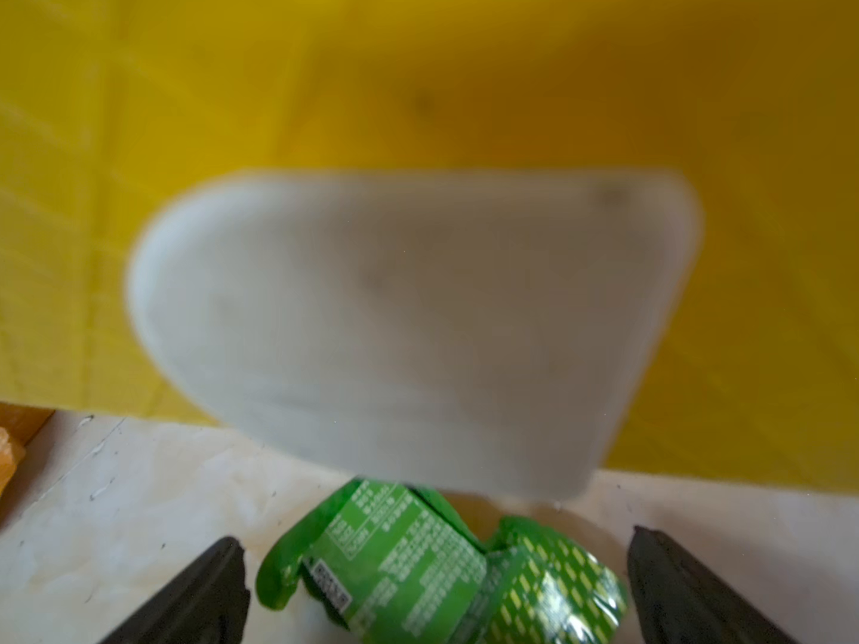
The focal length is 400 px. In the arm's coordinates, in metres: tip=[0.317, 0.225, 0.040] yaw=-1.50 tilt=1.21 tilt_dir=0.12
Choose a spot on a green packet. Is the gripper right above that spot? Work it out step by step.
Green packet: pixel (475, 620)
Spot straight below the gripper: (447, 569)
Error right in the image ≈ 0.006 m
Error up in the image ≈ -0.010 m
Image right, in the arm's axes = (cos(yaw), sin(yaw)) = (cos(-1.50), sin(-1.50)) = (0.071, -0.997)
Image up, in the arm's axes = (-sin(yaw), cos(yaw)) = (0.997, 0.071)
Move = error right × image right + error up × image up = 0.006 × (0.071, -0.997) + (-0.010) × (0.997, 0.071) = (-0.010, -0.007) m
Goal = tip + move = (0.317, 0.225) + (-0.010, -0.007) = (0.307, 0.218) m
Distance to move = √((-0.010)² + (-0.007)²) = 0.012 m
Lined up (within 0.02 m)? 0.012 < 0.02, so yes
